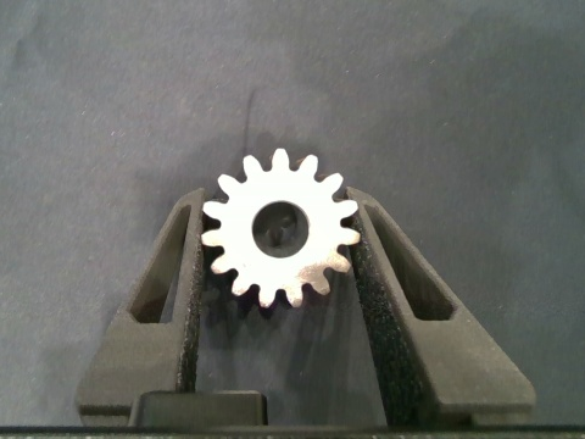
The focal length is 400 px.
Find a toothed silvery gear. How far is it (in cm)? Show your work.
Pixel: (282, 184)
Opposite edges: (280, 149), (280, 289)
Apparent span = 289 - 149 = 140 px
Real span ≈ 3.7 cm
Distance = focal length · real span / apparent span = 400 · 3.7 / 140 = 10.6 cm
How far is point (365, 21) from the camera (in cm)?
12.4
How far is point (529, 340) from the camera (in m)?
0.132
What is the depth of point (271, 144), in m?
0.127
